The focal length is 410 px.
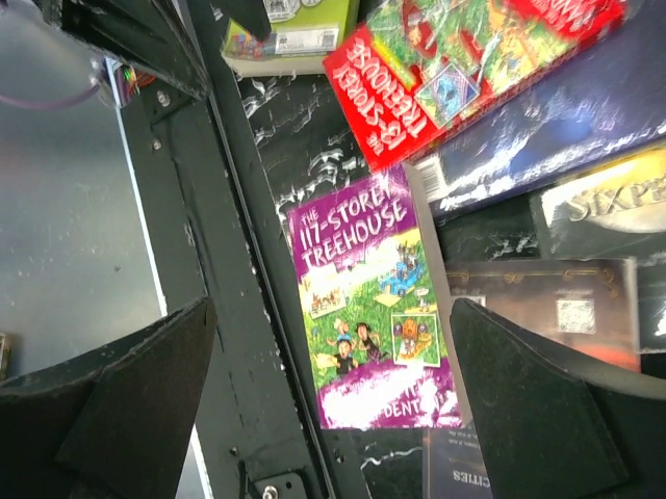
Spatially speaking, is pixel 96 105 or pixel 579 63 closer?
pixel 579 63

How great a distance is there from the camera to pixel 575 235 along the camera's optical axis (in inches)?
11.48

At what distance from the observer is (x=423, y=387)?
0.975 feet

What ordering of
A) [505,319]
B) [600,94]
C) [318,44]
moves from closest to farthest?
[505,319] → [600,94] → [318,44]

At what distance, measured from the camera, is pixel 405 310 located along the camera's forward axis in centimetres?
30.9

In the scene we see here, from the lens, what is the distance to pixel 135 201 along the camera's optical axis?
0.485 meters

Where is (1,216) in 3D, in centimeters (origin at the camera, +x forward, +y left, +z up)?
(58.2, 48.5, 5.4)

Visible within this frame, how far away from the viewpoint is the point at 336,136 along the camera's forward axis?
399mm

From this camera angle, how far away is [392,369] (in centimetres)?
31.3

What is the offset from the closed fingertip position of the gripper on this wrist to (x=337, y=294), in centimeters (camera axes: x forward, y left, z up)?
(19.7, -0.2, -1.5)

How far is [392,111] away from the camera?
0.338m

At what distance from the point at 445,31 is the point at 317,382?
30.6 centimetres

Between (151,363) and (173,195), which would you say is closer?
(151,363)

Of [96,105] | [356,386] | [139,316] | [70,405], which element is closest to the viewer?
[70,405]

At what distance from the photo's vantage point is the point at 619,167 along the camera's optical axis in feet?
0.912

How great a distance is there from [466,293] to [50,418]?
290 millimetres

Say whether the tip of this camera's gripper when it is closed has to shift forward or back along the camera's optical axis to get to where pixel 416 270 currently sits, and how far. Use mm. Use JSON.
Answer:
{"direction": "forward", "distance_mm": 153}

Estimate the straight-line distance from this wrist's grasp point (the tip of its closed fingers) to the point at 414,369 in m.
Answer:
0.177

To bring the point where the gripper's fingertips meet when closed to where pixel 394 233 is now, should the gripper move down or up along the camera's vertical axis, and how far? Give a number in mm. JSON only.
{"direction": "up", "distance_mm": 35}

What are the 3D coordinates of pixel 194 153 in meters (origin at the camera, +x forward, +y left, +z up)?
(0.460, 0.162, 0.114)

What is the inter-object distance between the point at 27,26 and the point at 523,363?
808 millimetres

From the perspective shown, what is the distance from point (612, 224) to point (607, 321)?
0.233 ft

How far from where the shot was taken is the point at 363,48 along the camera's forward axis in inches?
13.99

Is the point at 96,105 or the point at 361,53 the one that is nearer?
the point at 361,53

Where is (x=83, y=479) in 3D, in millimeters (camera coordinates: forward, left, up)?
(73, 46, -41)

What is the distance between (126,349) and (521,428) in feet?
0.307

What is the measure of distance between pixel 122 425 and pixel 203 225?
379 millimetres
